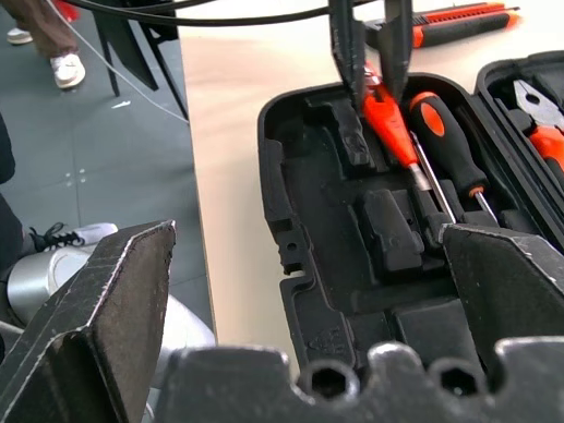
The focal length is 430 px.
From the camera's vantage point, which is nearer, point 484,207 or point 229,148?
point 484,207

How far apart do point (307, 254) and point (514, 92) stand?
19.1 cm

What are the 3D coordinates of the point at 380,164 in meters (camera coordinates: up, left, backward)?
(0.030, -0.061, -0.270)

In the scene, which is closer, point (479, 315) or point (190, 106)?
point (479, 315)

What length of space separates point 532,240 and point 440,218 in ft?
0.519

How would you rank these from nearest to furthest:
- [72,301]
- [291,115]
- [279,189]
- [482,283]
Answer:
[72,301] < [482,283] < [279,189] < [291,115]

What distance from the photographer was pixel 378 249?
22.1cm

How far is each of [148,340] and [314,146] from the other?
0.221 m

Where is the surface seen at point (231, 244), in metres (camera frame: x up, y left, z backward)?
(-0.019, 0.029, -0.251)

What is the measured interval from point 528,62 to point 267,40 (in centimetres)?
20.5

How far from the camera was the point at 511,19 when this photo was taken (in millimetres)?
375

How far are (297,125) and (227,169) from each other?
5.5cm

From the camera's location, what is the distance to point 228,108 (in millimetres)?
328

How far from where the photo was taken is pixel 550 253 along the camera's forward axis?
0.071m

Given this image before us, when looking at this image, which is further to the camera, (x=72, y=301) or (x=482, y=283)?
(x=482, y=283)

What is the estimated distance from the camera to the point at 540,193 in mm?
232

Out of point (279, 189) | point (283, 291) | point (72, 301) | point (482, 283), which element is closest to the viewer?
point (72, 301)

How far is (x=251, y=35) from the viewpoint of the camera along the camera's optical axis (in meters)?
0.388

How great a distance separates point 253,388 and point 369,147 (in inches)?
9.49

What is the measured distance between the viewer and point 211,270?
0.241 metres

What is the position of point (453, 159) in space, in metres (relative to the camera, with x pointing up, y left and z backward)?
(0.030, -0.100, -0.253)

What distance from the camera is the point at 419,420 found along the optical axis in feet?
0.139

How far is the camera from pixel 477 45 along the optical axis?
1.192 feet
